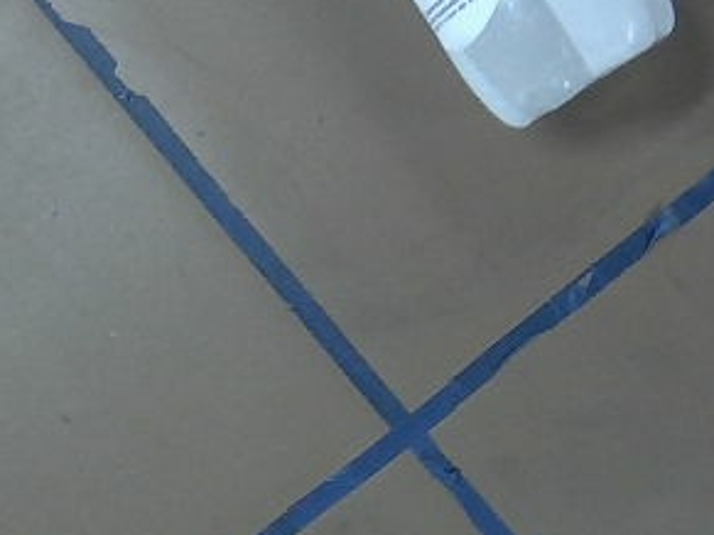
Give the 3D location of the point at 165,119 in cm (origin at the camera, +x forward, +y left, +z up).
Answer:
(46.3, 7.8, 6.1)

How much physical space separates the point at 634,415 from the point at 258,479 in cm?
15.5

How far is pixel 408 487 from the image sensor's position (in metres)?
0.466

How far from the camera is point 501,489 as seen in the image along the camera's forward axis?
463 millimetres

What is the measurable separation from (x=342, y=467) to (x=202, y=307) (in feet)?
0.288

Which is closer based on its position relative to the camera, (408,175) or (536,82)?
(536,82)

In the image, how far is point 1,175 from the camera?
471 mm

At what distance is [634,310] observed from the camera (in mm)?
454

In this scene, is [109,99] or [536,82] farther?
[109,99]

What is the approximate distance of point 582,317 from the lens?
0.456 m

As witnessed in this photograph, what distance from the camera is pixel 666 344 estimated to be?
454 mm

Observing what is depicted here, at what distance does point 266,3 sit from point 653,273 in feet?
0.618

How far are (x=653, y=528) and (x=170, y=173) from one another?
244mm

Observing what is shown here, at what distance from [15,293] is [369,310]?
14.9 cm

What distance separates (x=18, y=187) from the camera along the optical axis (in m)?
0.471

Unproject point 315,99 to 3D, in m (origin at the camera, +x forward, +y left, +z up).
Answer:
(0.458, 0.017, 0.068)

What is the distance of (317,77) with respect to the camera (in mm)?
458

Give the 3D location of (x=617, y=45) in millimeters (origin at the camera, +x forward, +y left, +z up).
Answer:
(389, -88, 75)

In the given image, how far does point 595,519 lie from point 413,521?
0.241 ft

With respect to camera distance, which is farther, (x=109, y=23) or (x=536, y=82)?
(x=109, y=23)

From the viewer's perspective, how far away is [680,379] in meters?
0.454
